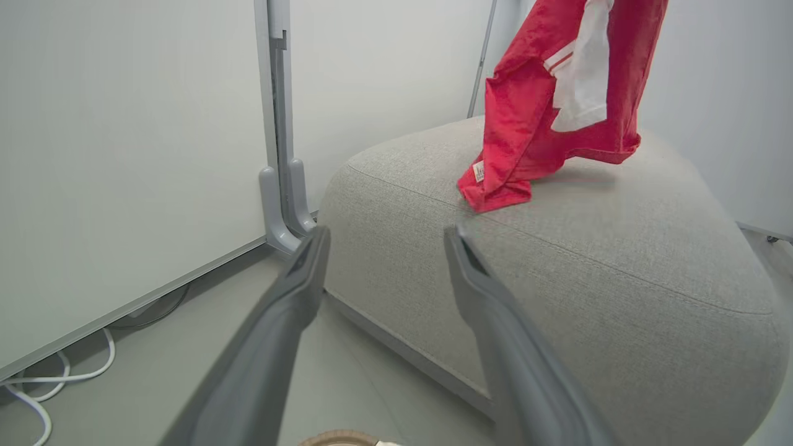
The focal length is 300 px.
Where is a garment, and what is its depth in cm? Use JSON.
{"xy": [565, 84], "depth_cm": 30.5}
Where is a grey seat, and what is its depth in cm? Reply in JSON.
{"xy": [621, 257], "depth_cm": 28.0}
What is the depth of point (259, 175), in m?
0.63
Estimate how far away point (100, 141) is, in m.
0.39
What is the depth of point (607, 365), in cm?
27.5
